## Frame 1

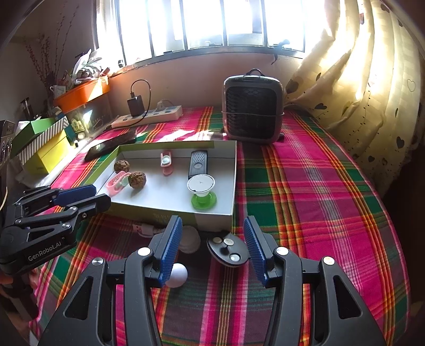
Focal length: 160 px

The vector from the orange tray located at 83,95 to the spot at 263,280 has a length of 68.9 cm.
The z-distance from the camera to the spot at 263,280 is 6.7 cm.
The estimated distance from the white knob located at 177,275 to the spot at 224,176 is 15.9 cm.
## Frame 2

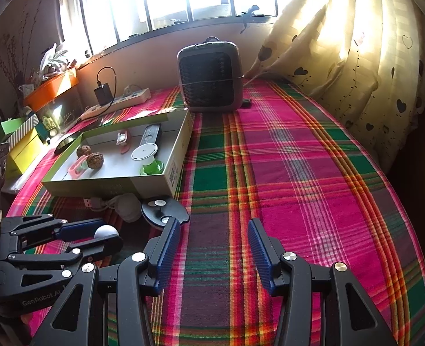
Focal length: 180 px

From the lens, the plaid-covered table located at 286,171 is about 19.0 cm away.
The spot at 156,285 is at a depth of 6.4 cm.
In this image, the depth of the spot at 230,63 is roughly 24.8 cm.
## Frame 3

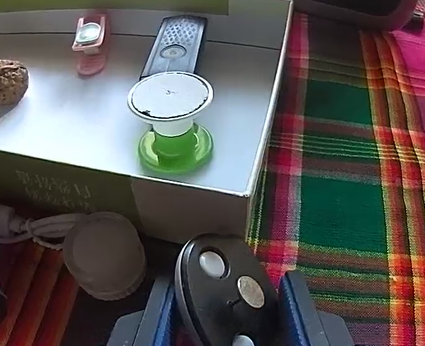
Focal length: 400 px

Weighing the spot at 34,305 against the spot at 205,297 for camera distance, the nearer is the spot at 205,297.
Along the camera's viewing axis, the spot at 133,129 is 18.6 cm out.
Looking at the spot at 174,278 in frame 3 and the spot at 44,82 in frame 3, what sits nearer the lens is the spot at 174,278 in frame 3.
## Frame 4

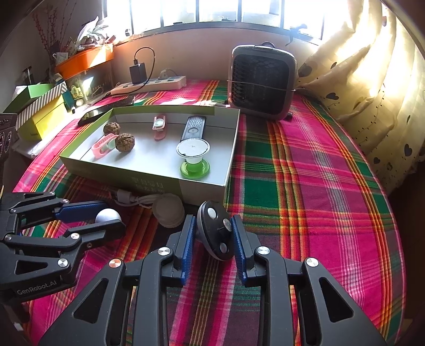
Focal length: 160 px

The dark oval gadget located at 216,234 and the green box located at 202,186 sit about 4.0 cm from each other.
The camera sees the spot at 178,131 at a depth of 23.9 cm.
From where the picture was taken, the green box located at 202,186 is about 12.8 cm away.
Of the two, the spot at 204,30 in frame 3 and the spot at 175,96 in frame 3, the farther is the spot at 204,30 in frame 3.
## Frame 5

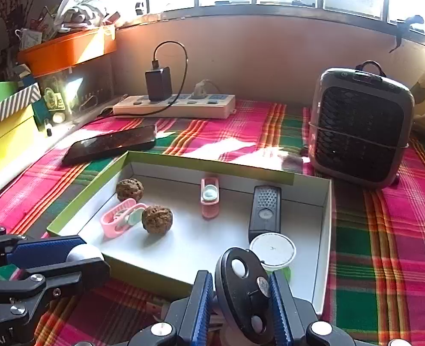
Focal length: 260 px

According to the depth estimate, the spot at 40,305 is 9.2 cm from the camera.
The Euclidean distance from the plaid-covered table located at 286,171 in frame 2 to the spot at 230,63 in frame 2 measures 19.1 cm.
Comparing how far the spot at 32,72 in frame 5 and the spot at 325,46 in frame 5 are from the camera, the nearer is the spot at 325,46 in frame 5.
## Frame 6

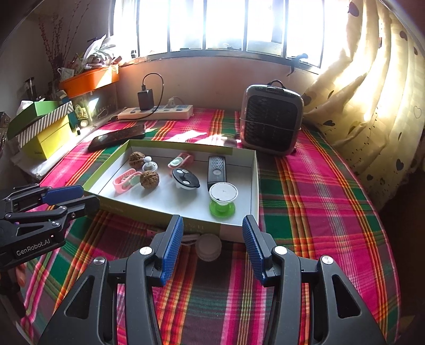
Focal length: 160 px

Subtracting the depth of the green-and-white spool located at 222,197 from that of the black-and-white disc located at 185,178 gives 4.4 cm.
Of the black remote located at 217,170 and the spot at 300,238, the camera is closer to the spot at 300,238.
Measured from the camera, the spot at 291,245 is 16.8 cm away.
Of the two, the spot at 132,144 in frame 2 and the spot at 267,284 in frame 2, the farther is the spot at 132,144 in frame 2.
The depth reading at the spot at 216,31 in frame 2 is 42.2 cm.
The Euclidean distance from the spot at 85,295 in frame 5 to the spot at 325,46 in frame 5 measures 56.6 cm.
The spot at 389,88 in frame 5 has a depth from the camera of 21.9 cm.
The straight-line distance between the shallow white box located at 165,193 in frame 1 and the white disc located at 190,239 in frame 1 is 9.6 cm.
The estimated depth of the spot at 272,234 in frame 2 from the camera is 13.9 cm.
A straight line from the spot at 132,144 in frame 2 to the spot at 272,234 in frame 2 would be 25.3 cm long.
